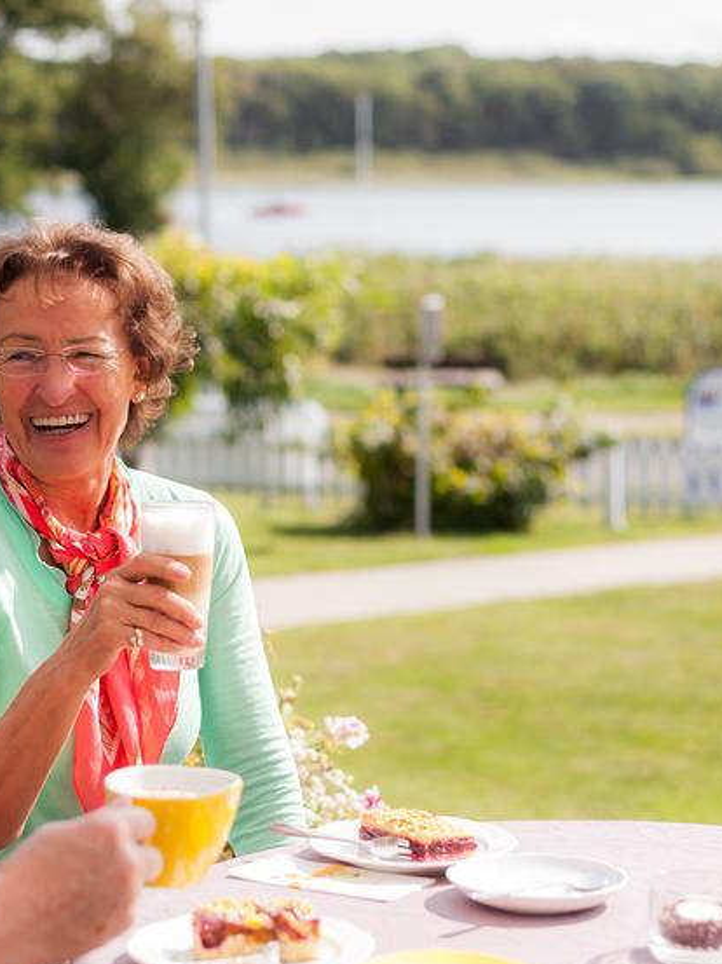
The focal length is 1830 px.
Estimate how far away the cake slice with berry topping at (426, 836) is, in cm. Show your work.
Edges: (360, 828), (478, 843)
Physical size ≈ 16.4 cm
Apparent size = √((478 - 360)² + (843 - 828)²) = 119 px
Distance = focal length · physical size / apparent size = 1830 · 16.4 / 119 = 252.2 cm
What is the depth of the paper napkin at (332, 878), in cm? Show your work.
Edges: (238, 861), (418, 892)
Physical size ≈ 24.6 cm
Apparent size = √((418 - 238)² + (892 - 861)²) = 183 px
Distance = focal length · physical size / apparent size = 1830 · 24.6 / 183 = 246.0 cm
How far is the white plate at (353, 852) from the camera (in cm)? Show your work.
Edges: (301, 846), (517, 839)
Physical size ≈ 30.0 cm
Apparent size = √((517 - 301)² + (846 - 839)²) = 216 px
Distance = focal length · physical size / apparent size = 1830 · 30.0 / 216 = 254.2 cm
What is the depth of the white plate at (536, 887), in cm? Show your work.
Edges: (445, 872), (623, 885)
Physical size ≈ 23.0 cm
Apparent size = √((623 - 445)² + (885 - 872)²) = 178 px
Distance = focal length · physical size / apparent size = 1830 · 23.0 / 178 = 236.5 cm
